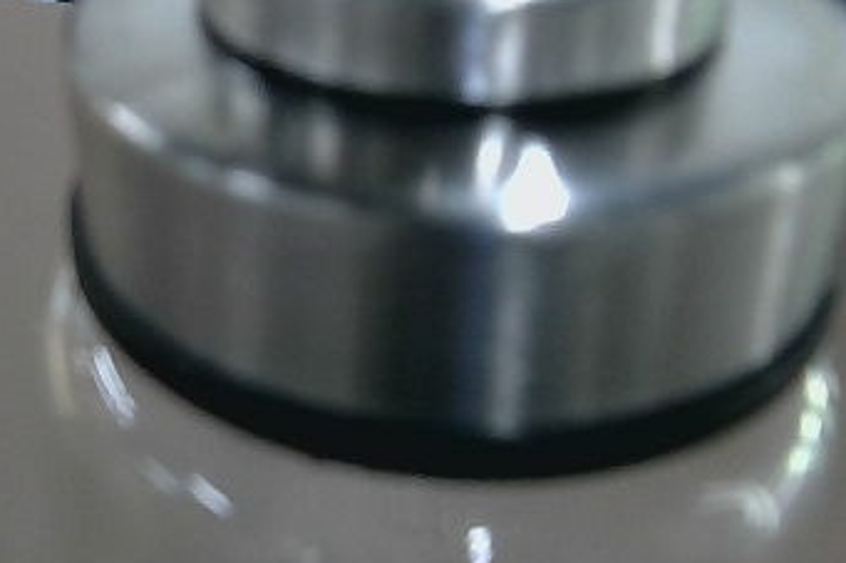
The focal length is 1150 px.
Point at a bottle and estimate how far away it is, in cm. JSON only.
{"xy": [442, 398], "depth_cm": 27.3}
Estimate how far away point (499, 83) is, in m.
0.284
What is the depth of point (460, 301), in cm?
26.9
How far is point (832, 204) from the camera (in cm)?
38.4
